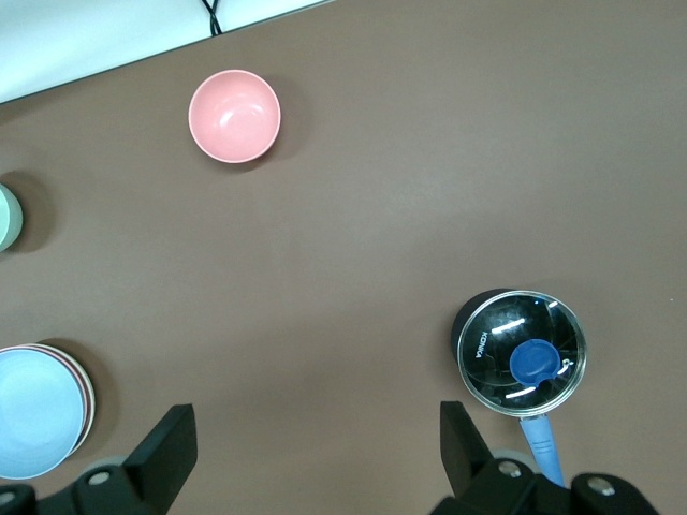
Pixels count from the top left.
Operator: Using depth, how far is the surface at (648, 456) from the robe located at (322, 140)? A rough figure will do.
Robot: Can't see any robe
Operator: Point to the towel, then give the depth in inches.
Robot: Not in frame
Operator: Out of the surface at (179, 133) and the lidded saucepan, which is closer in?
Robot: The lidded saucepan
